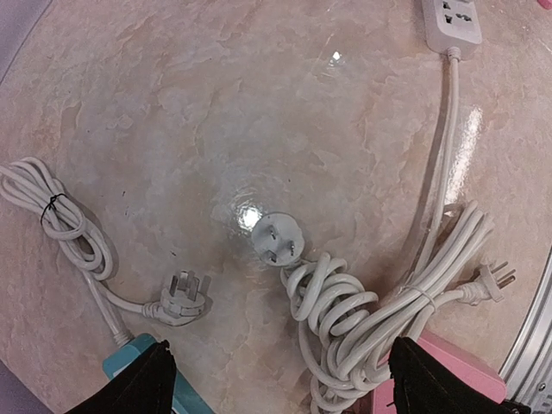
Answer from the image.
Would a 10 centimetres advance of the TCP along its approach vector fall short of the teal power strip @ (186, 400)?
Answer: No.
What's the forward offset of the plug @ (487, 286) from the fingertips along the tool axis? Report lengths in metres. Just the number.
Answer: 0.084
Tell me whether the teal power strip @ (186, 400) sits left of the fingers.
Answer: Yes.
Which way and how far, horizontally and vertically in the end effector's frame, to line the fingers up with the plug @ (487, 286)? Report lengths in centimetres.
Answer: right 16.5 and down 5.4
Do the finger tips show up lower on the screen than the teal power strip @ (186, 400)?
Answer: No.
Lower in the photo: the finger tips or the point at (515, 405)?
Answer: The point at (515, 405).
